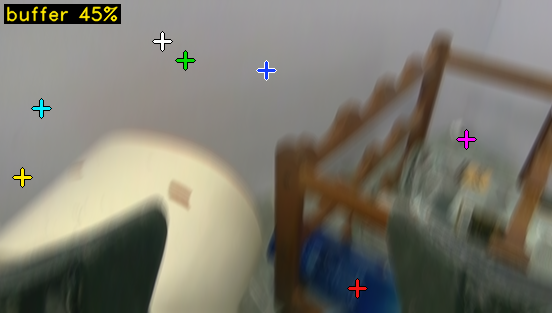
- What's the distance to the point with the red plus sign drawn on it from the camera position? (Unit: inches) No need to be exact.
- About 19 inches.
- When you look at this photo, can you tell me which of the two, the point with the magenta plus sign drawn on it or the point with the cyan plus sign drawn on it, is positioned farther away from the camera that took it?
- The point with the magenta plus sign drawn on it.
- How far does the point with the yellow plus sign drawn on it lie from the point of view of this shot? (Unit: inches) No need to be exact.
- About 20 inches.
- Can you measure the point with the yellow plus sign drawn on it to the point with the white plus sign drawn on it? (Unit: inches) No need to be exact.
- About 10 inches.
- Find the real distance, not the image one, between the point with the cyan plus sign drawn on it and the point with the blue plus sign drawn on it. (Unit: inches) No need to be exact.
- About 12 inches.
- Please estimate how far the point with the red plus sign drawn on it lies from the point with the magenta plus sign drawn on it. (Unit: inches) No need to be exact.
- About 23 inches.
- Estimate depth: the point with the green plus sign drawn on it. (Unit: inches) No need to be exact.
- About 21 inches.
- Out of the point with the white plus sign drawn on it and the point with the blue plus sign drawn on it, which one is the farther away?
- The point with the blue plus sign drawn on it.
